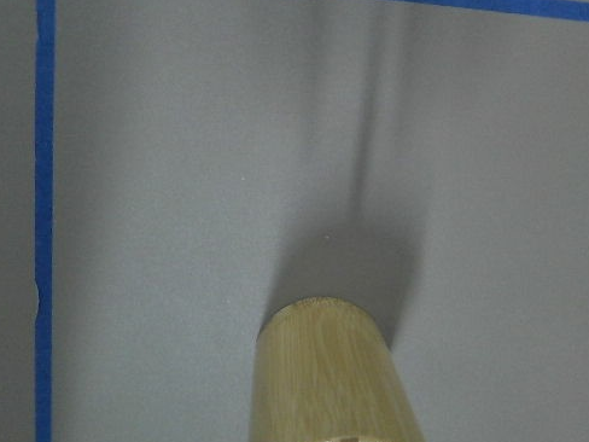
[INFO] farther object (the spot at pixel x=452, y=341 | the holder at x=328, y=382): The spot at pixel x=452, y=341.
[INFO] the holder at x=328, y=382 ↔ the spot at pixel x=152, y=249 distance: 13.7 centimetres.
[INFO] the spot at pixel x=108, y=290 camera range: 33.2 centimetres.
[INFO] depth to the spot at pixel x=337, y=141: 31.3 centimetres.
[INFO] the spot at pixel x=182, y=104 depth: 30.5 centimetres.
